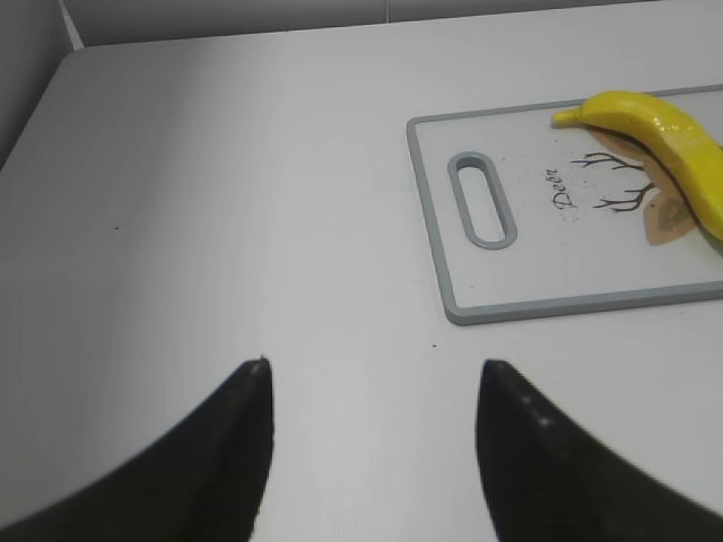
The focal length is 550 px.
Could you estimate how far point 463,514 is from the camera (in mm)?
311

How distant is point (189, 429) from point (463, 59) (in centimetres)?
57.1

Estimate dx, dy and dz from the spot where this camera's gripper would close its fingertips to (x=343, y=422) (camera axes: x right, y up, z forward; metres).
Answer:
(-0.015, -0.073, 0.228)

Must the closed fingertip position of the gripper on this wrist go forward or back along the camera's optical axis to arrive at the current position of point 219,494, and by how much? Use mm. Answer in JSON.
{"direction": "back", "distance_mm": 36}

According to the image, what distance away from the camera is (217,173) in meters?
0.503

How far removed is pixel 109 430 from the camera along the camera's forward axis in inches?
13.97

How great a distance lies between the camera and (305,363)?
377mm

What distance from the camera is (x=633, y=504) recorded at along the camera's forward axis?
6.9 centimetres

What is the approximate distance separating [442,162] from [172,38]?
419 millimetres

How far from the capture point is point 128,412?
36.2 cm

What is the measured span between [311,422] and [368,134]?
282 mm

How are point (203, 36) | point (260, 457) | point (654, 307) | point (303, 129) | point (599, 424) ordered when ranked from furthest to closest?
1. point (203, 36)
2. point (303, 129)
3. point (654, 307)
4. point (599, 424)
5. point (260, 457)

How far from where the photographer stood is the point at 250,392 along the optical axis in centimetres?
10.0

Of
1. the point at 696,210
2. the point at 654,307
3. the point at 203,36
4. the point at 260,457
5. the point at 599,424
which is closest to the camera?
the point at 260,457

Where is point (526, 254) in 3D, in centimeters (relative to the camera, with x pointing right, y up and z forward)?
(12.2, 0.0, 41.5)

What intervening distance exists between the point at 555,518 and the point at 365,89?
1.750ft

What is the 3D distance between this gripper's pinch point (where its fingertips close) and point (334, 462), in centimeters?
23.3

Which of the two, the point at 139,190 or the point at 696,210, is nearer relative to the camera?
the point at 696,210

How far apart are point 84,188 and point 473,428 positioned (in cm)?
39.3

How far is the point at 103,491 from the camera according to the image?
71mm

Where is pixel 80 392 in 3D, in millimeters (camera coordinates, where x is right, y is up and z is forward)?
(-189, -92, 373)

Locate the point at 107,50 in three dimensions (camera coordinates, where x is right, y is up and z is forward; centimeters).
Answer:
(-29.9, 23.8, 65.1)

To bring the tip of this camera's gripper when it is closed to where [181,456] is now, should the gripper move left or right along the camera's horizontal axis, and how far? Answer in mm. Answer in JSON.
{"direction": "left", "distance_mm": 28}

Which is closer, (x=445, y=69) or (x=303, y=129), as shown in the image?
(x=303, y=129)

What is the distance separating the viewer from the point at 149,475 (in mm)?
75

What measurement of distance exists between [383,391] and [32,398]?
234 millimetres
